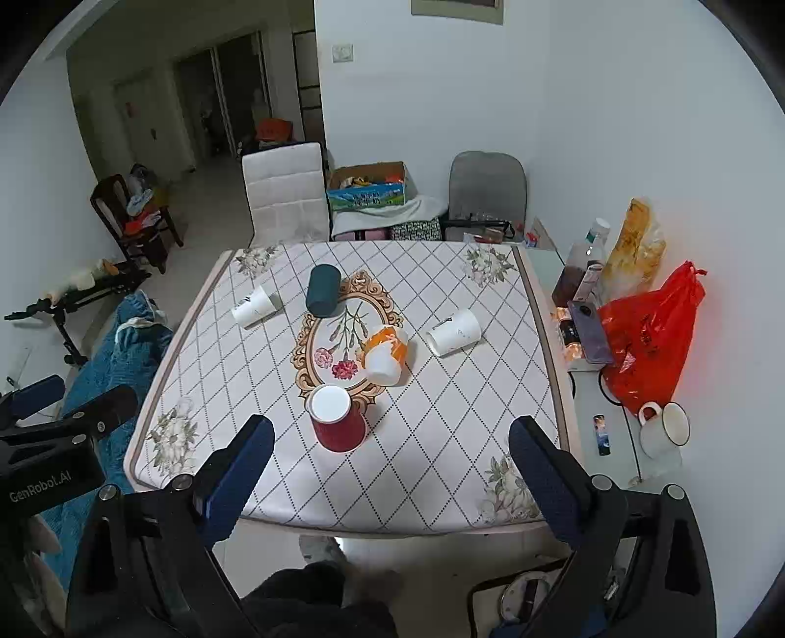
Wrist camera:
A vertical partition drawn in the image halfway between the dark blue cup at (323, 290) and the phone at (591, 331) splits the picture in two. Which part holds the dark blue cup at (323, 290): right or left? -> left
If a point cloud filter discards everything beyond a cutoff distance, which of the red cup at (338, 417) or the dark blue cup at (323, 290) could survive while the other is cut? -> the red cup
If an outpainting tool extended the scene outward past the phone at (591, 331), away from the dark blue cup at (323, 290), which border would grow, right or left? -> right
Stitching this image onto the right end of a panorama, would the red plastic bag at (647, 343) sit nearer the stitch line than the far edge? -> no
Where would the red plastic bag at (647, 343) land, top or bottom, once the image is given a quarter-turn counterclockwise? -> top
